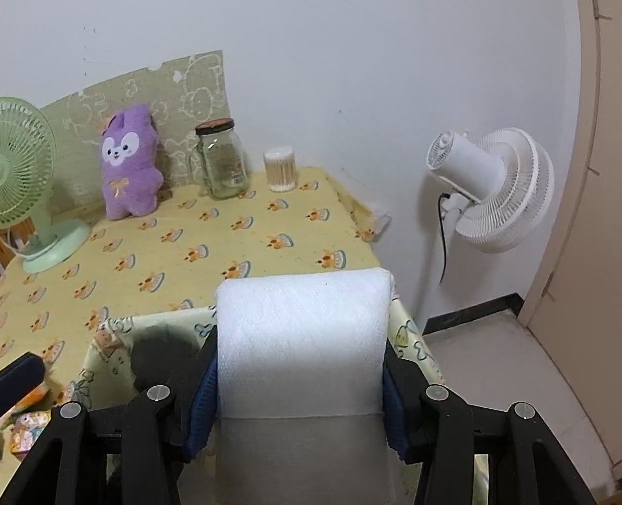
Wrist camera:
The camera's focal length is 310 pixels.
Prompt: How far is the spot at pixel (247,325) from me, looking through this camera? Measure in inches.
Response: Approx. 3.8 inches.

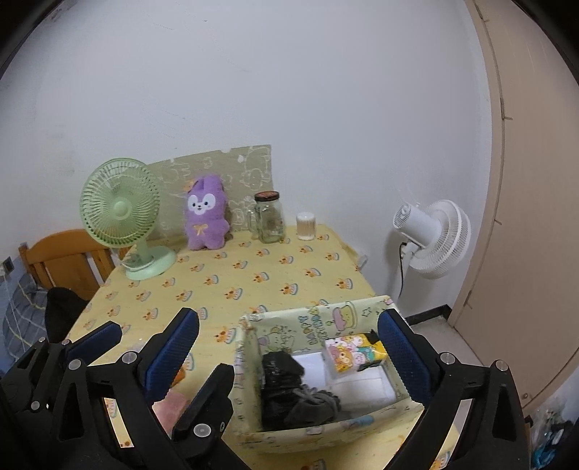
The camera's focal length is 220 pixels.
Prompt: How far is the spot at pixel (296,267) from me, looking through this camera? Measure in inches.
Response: Approx. 20.8 inches.

